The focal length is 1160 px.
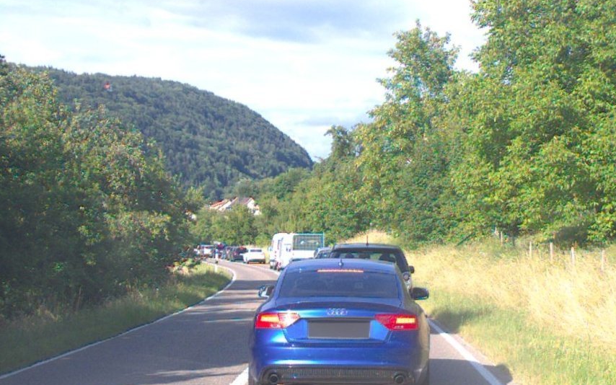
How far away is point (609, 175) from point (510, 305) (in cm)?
1345

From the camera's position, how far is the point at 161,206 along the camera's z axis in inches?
1629

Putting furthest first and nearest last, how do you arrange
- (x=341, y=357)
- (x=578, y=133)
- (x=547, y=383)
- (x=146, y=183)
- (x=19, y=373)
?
(x=146, y=183) > (x=578, y=133) > (x=19, y=373) > (x=547, y=383) > (x=341, y=357)

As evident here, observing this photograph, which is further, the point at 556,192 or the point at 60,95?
the point at 60,95

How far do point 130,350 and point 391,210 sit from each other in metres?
58.5

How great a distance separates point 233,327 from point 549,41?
67.3 ft

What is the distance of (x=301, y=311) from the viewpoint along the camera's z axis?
10.9m

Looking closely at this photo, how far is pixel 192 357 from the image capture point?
16241 mm

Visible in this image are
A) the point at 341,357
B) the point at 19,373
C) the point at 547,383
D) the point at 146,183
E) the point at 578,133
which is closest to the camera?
the point at 341,357

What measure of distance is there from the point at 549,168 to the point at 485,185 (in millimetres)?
7945

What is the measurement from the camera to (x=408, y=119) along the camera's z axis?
73.7m

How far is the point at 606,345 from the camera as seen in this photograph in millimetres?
15497

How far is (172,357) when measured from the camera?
52.7 feet

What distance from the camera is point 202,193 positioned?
1877 inches

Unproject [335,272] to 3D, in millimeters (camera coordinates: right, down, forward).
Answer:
(267, 747, 11463)

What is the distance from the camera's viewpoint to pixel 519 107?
38.1m

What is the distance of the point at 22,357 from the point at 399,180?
5619 cm

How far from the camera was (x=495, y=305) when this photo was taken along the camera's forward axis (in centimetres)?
2599

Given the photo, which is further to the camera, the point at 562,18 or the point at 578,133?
the point at 562,18

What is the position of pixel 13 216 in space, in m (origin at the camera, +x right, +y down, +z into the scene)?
(-4.61, 0.37, 18.54)

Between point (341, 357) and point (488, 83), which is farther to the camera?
point (488, 83)

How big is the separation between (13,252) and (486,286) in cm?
1537

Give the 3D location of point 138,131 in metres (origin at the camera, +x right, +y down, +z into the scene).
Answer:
(-5.82, -1.99, 40.64)
